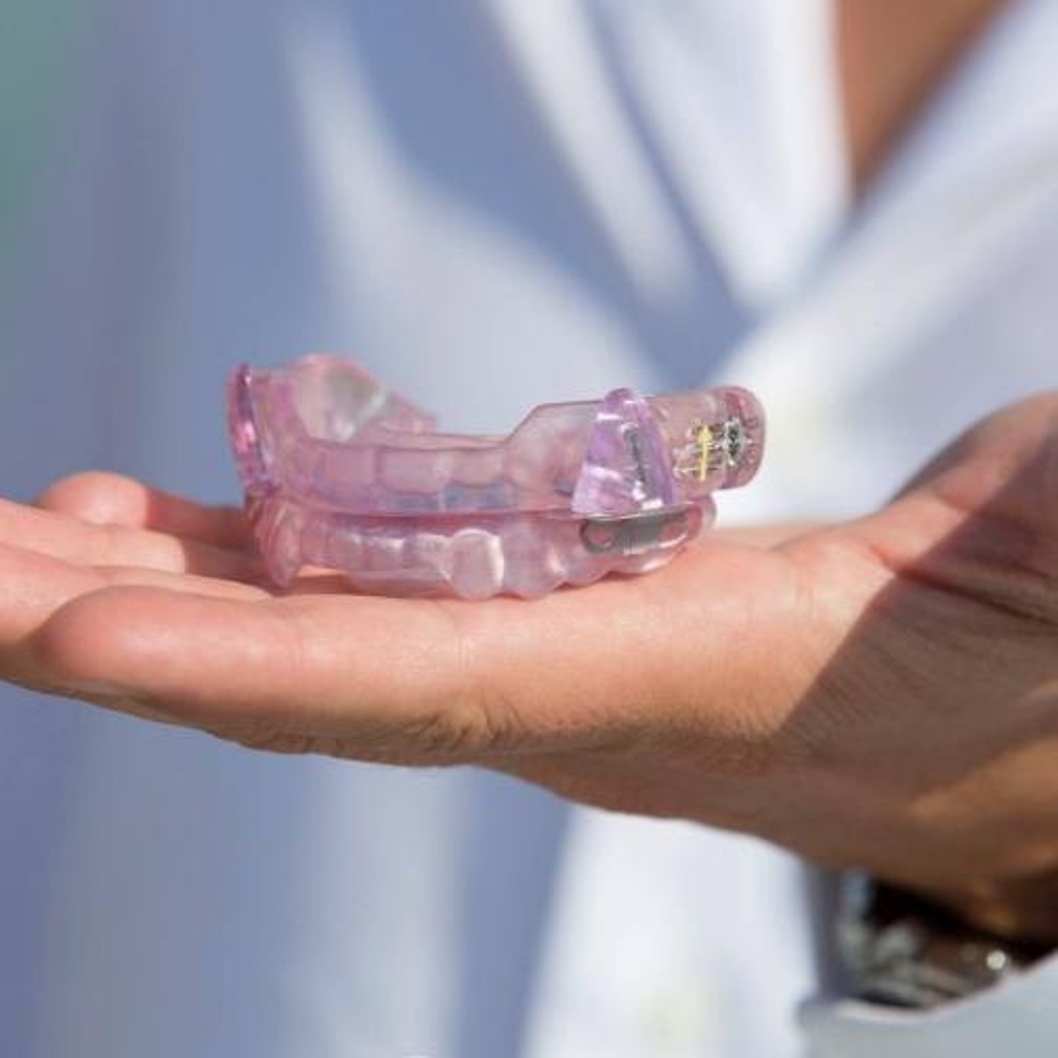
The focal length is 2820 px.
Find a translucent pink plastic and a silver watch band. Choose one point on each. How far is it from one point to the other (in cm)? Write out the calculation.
Translucent pink plastic: pixel (477, 488), depth ≈ 33.0 cm
Silver watch band: pixel (916, 947), depth ≈ 36.5 cm
Gap in the image plane ≈ 8.1 cm
Depth gap = 36.5 - 33.0 = 3.5 cm
Straight-line distance = √(gap in the image plane² + depth gap²) = √(8.1² + 3.5²) = 8.8 cm
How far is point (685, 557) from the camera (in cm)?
32.6
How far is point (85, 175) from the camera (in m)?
0.452
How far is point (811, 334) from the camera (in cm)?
39.5
